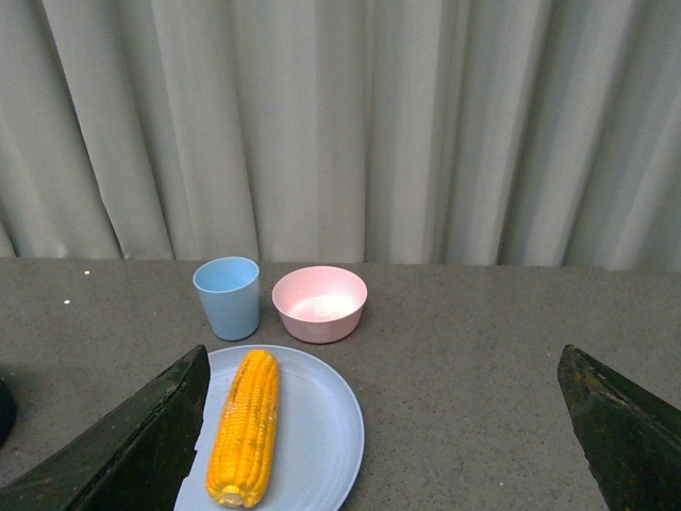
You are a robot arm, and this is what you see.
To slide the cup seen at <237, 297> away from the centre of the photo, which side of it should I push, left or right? Right.
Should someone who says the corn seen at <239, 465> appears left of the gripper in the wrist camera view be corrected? No.
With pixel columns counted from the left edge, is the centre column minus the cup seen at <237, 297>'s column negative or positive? Positive.
